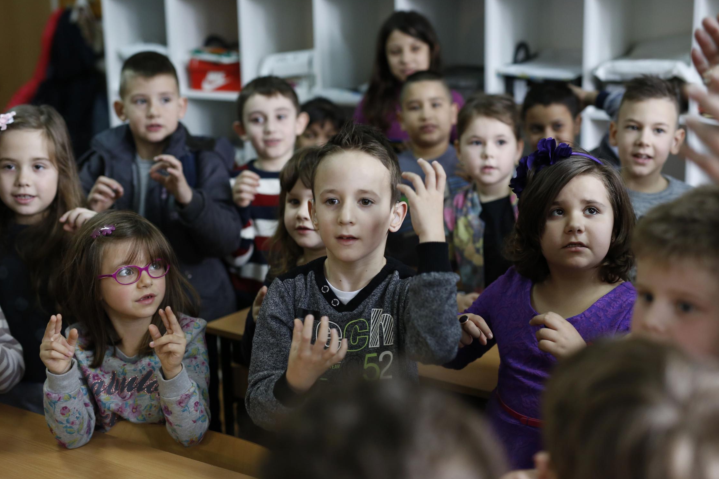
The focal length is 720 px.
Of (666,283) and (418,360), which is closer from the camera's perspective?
(666,283)

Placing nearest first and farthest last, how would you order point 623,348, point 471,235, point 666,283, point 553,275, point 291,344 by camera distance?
point 623,348 → point 666,283 → point 291,344 → point 553,275 → point 471,235

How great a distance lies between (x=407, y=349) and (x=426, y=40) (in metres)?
2.36

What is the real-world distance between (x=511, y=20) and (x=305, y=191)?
5.90 ft

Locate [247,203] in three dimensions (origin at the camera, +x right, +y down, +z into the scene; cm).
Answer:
(-40, -13, 259)

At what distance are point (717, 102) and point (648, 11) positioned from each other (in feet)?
9.37

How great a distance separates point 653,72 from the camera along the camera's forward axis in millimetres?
2918

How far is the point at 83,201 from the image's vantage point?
2190 mm

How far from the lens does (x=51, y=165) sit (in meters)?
2.11

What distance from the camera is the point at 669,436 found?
0.62 m

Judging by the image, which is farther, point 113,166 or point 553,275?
point 113,166

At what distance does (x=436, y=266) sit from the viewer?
49.9 inches

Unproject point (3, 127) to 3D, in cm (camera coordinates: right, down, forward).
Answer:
(-104, -33, 210)

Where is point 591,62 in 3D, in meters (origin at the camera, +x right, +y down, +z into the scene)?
(0.98, -0.75, 3.07)

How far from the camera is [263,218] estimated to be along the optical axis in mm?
2739

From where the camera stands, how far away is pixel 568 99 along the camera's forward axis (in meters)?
2.85

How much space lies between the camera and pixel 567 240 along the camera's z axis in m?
1.49

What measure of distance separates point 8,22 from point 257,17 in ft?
7.49

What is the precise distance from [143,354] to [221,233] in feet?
2.80

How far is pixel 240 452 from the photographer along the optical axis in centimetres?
154

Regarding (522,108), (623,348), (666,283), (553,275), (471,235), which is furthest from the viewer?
(522,108)

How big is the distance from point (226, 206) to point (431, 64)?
4.52 ft

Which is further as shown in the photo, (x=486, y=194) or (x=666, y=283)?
(x=486, y=194)
